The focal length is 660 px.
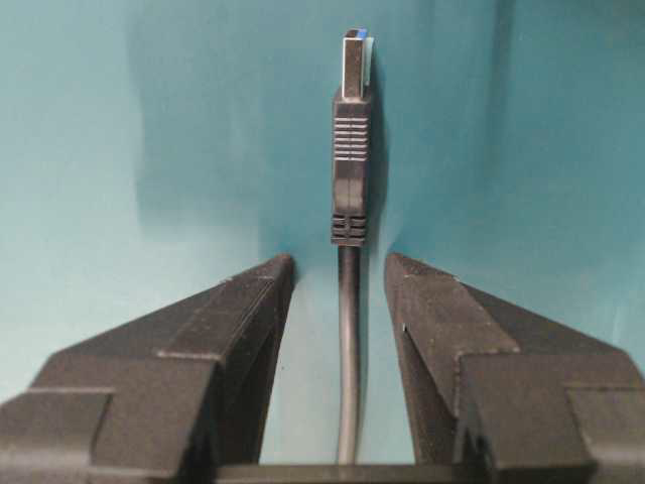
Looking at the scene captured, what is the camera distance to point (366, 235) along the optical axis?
15.7cm

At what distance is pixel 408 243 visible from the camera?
159mm

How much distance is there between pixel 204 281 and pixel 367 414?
0.059 metres

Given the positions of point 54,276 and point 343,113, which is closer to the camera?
point 343,113

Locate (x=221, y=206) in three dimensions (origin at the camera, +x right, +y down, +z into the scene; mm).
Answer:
(-23, -11, 157)

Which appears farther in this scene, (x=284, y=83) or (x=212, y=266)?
(x=212, y=266)

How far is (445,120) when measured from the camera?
145mm

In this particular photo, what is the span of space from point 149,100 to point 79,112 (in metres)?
0.017

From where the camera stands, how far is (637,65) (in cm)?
13.8

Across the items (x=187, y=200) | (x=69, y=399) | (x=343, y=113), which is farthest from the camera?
(x=187, y=200)

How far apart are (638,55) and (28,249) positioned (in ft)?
0.486

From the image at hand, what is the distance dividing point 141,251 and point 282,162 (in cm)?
4.3

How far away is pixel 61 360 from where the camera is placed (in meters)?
0.083

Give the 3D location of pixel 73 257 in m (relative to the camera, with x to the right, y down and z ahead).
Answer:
(-0.062, 0.002, 0.165)

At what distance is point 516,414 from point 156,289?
0.114 m

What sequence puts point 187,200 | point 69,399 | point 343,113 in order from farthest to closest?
point 187,200
point 343,113
point 69,399

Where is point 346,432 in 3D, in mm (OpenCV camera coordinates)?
(8, 50, 180)

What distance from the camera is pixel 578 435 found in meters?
0.070

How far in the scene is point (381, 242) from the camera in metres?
0.159

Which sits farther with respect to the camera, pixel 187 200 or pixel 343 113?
pixel 187 200

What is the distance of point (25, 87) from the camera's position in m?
0.147

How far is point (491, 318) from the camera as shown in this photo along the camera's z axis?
10.3cm

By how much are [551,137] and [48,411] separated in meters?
0.118
